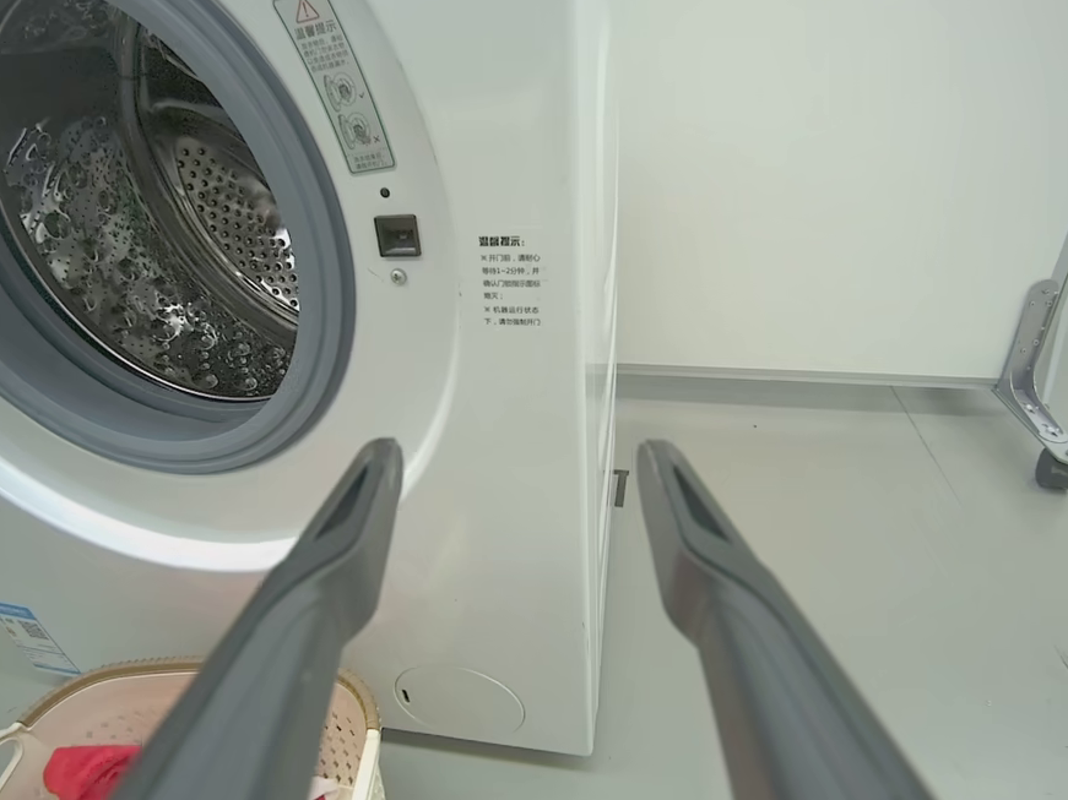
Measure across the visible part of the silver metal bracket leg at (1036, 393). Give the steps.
Physical size ≈ 24.3 cm
Edge pixels: (1022, 311), (1054, 488)
Apparent size = √((1054 − 1022)² + (488 − 311)²) = 180 px
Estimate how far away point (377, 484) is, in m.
0.093
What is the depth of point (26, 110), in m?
0.464
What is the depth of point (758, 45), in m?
0.709
